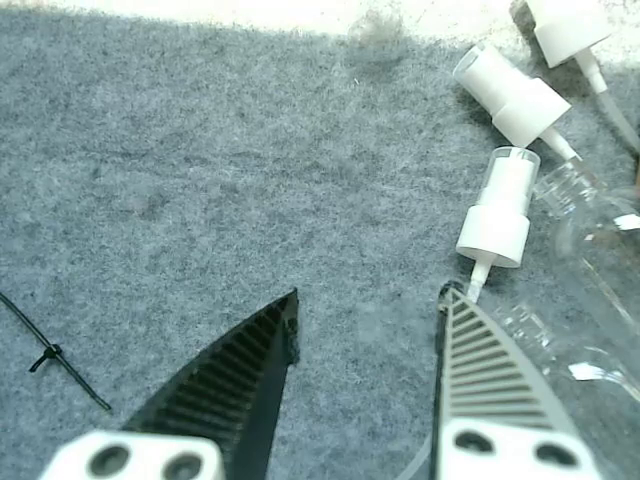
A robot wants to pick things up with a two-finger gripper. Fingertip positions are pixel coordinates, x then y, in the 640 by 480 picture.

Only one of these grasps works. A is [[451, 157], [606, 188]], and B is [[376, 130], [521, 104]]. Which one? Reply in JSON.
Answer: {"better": "A", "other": "finger_hits_object"}

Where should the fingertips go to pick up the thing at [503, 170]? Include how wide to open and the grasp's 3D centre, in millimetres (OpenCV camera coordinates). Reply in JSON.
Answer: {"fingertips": [[445, 187], [598, 166]], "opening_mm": 56, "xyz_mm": [77, -23, 172]}

